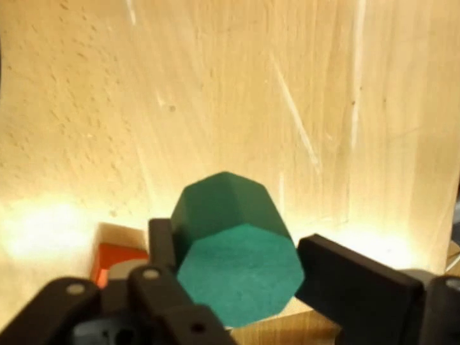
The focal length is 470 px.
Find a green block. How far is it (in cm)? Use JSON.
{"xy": [239, 266], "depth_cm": 14.5}
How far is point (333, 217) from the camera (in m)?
0.32
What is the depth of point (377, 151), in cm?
30.1
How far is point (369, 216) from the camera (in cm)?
32.0
